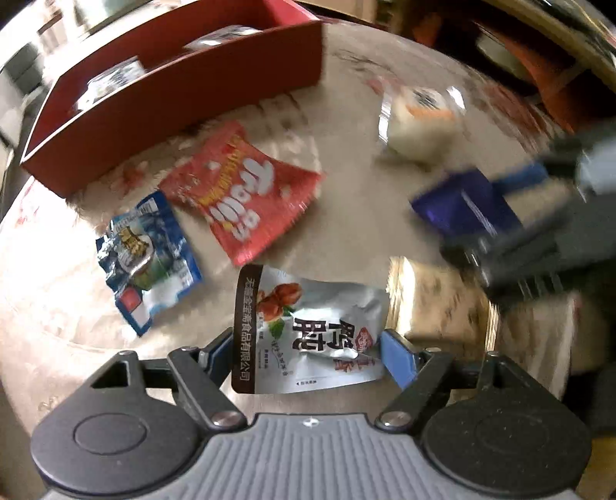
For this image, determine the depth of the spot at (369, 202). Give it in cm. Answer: 18.4 centimetres
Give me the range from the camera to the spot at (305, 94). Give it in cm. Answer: 21.9 centimetres
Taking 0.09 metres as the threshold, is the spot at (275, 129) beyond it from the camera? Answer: Yes
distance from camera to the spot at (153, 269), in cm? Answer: 15.6 centimetres
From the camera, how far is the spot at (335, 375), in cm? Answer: 13.2 centimetres
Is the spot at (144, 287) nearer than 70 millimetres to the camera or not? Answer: No
